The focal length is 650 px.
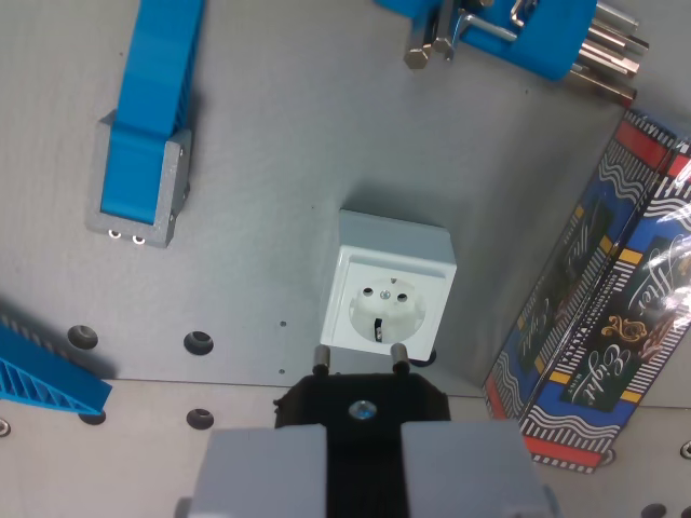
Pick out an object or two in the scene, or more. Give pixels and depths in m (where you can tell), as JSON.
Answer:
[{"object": "grey metal bracket", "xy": [171, 183], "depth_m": 0.316}, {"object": "patterned carton", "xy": [599, 313], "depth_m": 0.329}, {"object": "white socket", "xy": [387, 298], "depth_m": 0.352}, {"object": "blue holder", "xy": [540, 32], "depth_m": 0.300}, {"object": "black plug", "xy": [362, 405]}, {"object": "grey metal desk", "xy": [302, 130], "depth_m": 0.343}]

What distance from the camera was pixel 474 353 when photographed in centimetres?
40.9

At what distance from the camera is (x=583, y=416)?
35.8 centimetres

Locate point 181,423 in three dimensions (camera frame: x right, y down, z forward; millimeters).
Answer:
(-108, 106, 434)

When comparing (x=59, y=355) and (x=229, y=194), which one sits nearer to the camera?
(x=229, y=194)

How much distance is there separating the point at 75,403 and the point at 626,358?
31.2 centimetres

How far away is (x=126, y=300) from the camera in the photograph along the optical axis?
0.390 m

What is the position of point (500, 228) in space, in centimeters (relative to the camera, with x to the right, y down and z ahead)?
(8.8, -2.0, 37.0)

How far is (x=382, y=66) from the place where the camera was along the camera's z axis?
32.8 cm

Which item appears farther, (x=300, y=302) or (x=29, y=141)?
(x=300, y=302)

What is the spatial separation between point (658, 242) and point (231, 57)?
226 mm

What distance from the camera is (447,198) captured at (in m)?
0.361

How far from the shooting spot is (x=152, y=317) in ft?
1.299

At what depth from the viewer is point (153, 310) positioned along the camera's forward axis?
1.291 feet

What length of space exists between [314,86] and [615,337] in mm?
201

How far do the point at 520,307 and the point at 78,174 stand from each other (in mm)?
264

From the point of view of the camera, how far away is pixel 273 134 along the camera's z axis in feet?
1.128
